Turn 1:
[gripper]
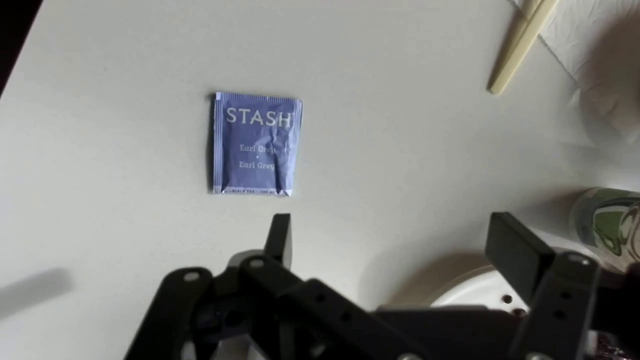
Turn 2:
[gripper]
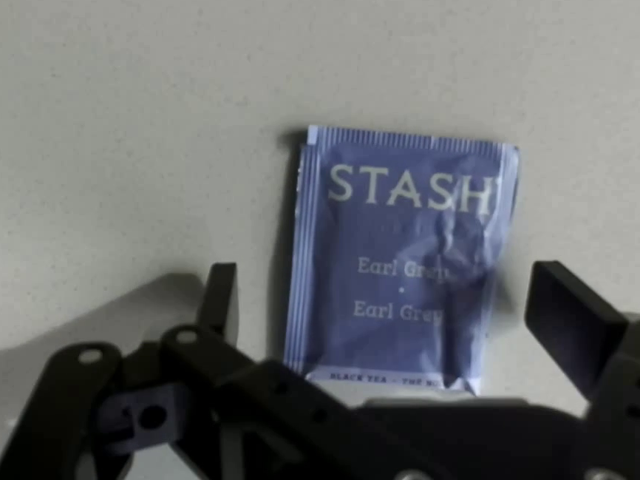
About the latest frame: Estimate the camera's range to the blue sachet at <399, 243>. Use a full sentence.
The distance from the camera to the blue sachet at <399, 243> is 16.1 centimetres.

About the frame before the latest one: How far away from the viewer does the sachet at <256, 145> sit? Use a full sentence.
The camera is separated from the sachet at <256, 145> by 28.1 centimetres.

